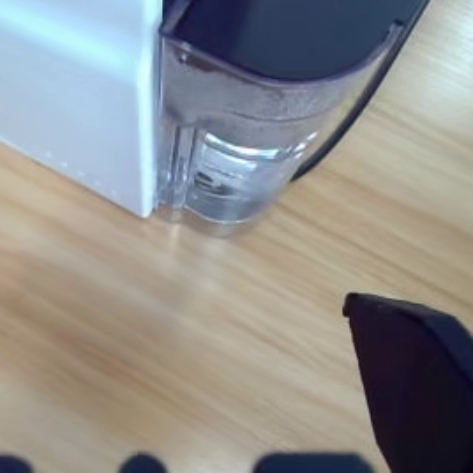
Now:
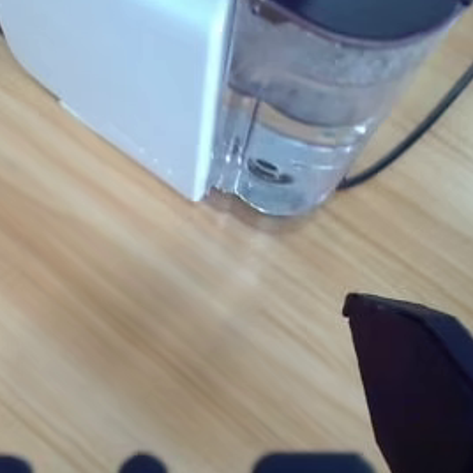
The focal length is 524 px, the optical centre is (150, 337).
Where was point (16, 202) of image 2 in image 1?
out of view
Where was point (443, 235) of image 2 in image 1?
[395, 212]
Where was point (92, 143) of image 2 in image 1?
[27, 170]
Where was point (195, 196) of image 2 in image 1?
[143, 213]
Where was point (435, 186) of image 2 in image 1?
[380, 162]
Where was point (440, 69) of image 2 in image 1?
hidden
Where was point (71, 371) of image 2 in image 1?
[51, 413]
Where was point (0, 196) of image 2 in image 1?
out of view
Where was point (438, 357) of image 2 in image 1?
on the gripper
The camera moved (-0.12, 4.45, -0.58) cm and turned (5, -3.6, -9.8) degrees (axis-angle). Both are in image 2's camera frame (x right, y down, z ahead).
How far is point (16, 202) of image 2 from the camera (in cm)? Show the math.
In image 1: out of view, so can't triangulate
Depth by eye ~ 35.7 cm
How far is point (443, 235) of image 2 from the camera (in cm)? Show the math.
In image 1: (395, 212)
Lens distortion: small
Without the rotation = (395, 212) rotated by (-5, 3.6, 9.8) degrees = (447, 303)
Parallax in y = 303 - 235 = 68 px
Pixels from centre = 303 - 337 = -34 px
Depth = (focal length * move down - pixels from centre * move ahead) / parallax = (524 * 4.45 - (-34) * (-0.58)) / 68 = (2331.8 - 19.72) / 68 = 2312.08 / 68 = 34.0 cm
